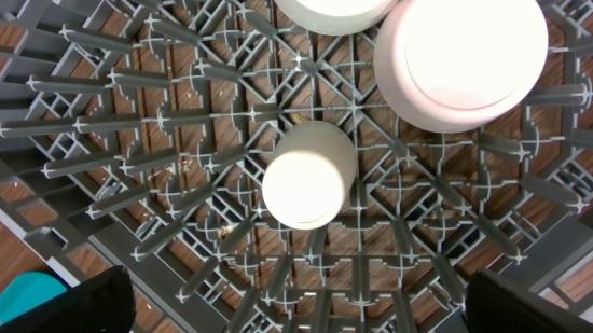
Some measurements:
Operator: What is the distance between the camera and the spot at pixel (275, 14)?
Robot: Around 32.4 centimeters.
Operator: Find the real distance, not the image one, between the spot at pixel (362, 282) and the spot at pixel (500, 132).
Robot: Around 18.4 centimeters.
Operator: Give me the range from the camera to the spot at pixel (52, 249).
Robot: Around 30.8 centimeters.
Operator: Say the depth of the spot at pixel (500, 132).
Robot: Around 31.3 centimeters.
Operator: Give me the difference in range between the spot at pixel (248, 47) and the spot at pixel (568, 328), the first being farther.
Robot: Around 26.9 centimeters.
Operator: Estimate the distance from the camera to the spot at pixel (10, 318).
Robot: Around 44.6 centimeters.
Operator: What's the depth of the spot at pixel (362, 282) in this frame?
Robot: Around 30.9 centimeters.
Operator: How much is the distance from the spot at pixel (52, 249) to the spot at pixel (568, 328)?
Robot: Around 36.3 centimeters.
